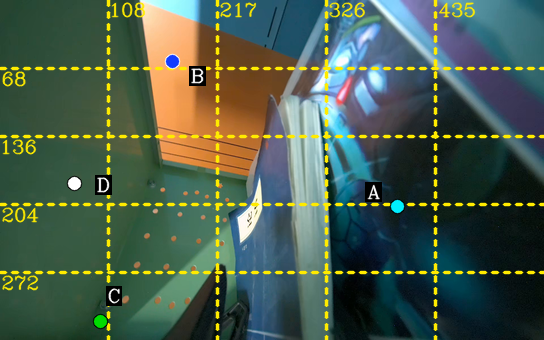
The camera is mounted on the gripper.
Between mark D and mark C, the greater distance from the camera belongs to mark C.
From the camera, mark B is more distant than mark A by 24.0cm.
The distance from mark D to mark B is 24.2cm.
